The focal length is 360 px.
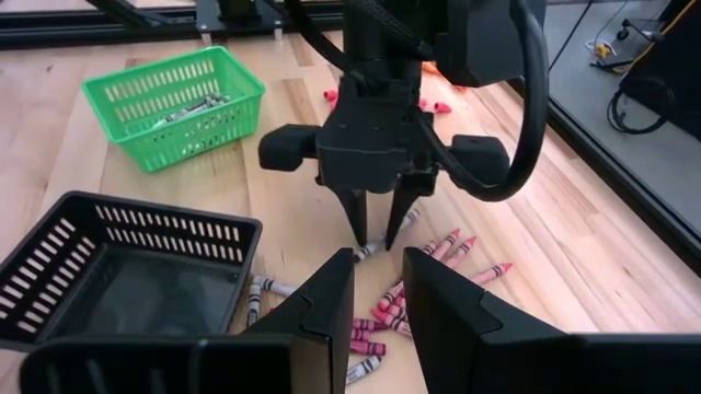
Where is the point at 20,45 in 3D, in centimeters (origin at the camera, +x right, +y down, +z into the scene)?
(-44.4, -20.9, 47.5)

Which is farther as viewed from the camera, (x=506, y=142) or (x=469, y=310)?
(x=506, y=142)

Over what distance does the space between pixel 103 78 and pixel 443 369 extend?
428 mm

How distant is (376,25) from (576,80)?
247.5 cm

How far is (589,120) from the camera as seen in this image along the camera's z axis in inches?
74.89

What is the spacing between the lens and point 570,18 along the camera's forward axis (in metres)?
2.732

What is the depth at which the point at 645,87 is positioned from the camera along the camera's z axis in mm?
1897

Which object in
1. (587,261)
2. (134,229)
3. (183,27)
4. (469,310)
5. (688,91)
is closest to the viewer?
(469,310)

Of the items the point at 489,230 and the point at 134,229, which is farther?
the point at 489,230

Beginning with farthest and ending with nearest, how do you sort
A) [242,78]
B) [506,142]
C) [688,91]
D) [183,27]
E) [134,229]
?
[688,91]
[183,27]
[506,142]
[242,78]
[134,229]

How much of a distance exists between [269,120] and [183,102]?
0.109 metres

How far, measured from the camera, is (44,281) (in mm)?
249

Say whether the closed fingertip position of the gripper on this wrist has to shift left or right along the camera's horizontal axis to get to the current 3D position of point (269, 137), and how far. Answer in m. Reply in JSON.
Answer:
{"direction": "left", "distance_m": 0.073}

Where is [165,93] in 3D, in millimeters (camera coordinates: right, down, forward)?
(-213, -124, 410)

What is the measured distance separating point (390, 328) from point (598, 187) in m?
0.298

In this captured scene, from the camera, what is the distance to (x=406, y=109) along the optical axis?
23.2cm

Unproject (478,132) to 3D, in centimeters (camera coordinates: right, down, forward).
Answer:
(16.0, -8.4, 44.0)

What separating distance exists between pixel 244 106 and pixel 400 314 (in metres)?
0.258

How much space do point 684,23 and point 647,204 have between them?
6.781ft

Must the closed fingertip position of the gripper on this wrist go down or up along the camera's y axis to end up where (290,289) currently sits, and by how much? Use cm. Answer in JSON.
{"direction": "down", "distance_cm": 5.3}

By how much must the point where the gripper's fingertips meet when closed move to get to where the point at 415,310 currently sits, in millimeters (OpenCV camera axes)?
(7, 11, -15)

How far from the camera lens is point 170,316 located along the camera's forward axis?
26.6 centimetres

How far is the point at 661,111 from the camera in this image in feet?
6.106

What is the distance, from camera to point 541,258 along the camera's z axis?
0.328m

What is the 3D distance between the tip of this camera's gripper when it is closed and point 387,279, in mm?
199

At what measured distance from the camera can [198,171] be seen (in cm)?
36.3
